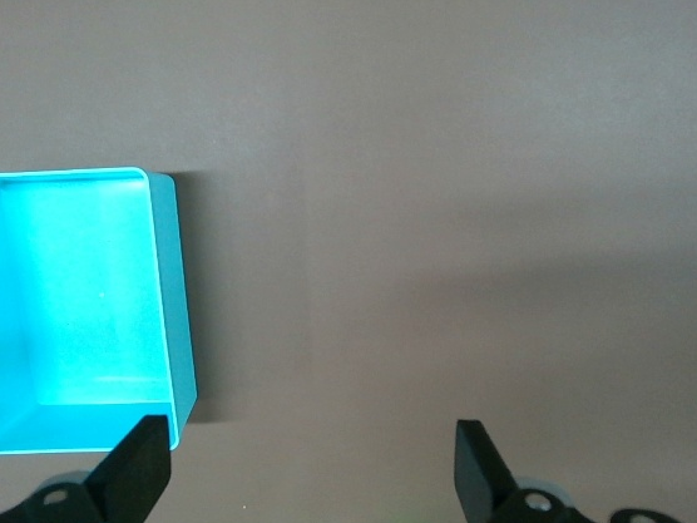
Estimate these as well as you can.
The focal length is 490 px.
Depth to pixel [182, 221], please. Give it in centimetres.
About 60.3 centimetres

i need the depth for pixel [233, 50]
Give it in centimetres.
About 56.4 centimetres

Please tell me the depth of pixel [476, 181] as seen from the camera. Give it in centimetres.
About 59.3 centimetres

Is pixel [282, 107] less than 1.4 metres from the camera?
Yep

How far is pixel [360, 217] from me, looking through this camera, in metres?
About 0.602 metres

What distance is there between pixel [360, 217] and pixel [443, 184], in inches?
About 4.3 inches

